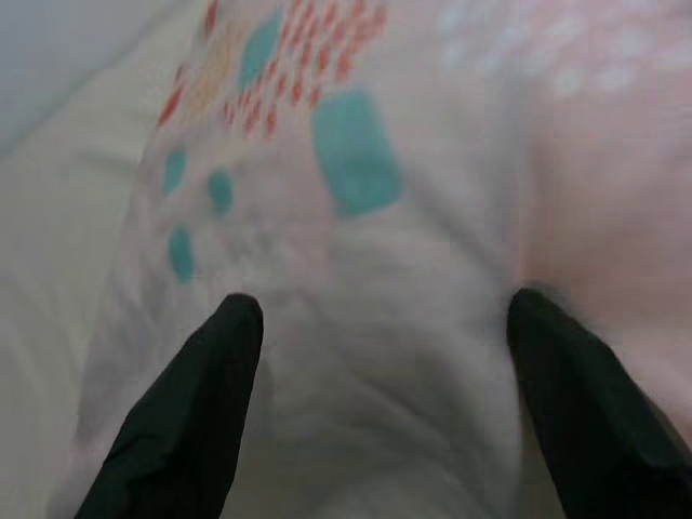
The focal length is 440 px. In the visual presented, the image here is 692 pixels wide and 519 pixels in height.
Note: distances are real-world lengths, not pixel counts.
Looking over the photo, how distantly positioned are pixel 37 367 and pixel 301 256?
19.97 inches

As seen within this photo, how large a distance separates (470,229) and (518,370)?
0.033 m

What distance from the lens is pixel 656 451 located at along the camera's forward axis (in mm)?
61

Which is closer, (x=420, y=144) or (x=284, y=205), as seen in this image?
(x=420, y=144)

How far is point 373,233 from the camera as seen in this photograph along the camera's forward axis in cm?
11.1

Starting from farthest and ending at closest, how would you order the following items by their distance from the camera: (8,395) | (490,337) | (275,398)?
1. (8,395)
2. (275,398)
3. (490,337)

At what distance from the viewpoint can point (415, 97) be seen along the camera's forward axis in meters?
0.116

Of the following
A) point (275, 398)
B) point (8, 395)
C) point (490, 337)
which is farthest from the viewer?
point (8, 395)

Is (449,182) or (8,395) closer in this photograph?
(449,182)

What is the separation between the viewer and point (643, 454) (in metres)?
0.061

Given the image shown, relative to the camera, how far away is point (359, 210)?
4.59 inches

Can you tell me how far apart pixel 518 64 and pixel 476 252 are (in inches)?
1.87

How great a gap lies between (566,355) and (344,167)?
0.073m

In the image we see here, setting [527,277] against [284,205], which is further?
[284,205]

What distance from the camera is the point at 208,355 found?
0.262ft

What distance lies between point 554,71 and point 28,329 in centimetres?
62.3

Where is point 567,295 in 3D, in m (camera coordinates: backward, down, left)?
(-0.097, 0.008, -0.048)

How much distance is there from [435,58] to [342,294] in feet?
0.223

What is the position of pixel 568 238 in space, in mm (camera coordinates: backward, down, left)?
(-98, -5, -48)

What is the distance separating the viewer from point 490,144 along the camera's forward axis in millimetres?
105

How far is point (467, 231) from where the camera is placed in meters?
0.103

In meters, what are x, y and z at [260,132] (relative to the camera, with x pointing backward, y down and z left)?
(-0.154, -0.044, 0.032)

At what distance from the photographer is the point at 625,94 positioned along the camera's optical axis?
0.311 ft
